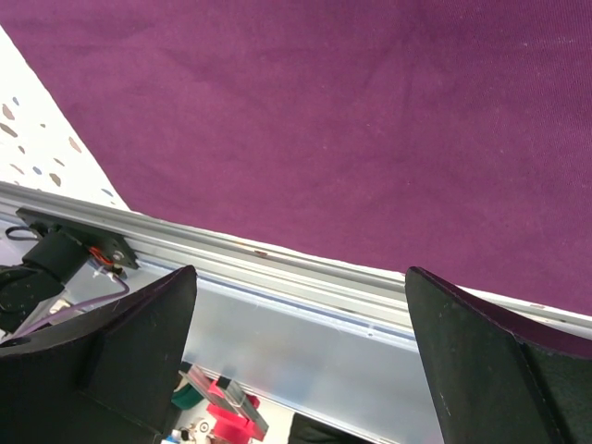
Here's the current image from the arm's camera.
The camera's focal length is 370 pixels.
Is the cloth at [375, 133] left or right of the gripper, and by how much, in mm?

43 mm to the right

Approach-axis distance from fingertips to the cloth at [375, 133], please. Answer in mm.

95 mm

